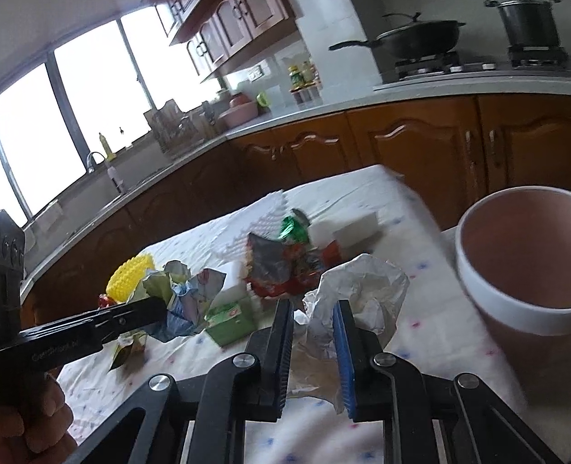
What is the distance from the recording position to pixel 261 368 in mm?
77

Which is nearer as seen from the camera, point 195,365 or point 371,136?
point 195,365

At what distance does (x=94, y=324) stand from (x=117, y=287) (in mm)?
375

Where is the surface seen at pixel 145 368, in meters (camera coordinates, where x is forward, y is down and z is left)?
(0.302, 0.175, 0.188)

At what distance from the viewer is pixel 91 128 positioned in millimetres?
1604

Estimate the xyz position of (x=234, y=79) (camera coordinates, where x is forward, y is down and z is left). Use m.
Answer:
(2.076, -1.280, 0.455)

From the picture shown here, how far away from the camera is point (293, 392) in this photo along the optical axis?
0.126 meters

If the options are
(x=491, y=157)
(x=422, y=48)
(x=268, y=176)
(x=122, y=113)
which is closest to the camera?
(x=491, y=157)

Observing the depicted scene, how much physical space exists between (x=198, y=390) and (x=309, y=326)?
68mm

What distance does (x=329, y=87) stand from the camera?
1204 millimetres

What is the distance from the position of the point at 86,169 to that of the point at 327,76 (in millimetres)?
1729

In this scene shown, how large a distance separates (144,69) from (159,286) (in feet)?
7.604

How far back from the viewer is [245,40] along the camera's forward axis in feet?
4.304

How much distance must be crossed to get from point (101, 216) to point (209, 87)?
1.446m

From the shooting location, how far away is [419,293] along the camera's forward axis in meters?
0.235

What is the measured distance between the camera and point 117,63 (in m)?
1.617

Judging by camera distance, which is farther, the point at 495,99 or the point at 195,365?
the point at 495,99

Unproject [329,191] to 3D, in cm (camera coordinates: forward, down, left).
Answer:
(50.0, -7.3, -7.9)

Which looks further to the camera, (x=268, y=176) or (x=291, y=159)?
(x=268, y=176)

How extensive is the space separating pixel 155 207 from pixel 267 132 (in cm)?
70.9

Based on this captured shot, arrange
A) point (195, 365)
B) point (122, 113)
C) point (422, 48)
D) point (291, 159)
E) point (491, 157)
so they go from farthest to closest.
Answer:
point (122, 113) > point (291, 159) > point (422, 48) > point (491, 157) > point (195, 365)

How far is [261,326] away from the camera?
0.292 meters

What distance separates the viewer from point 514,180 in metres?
0.563
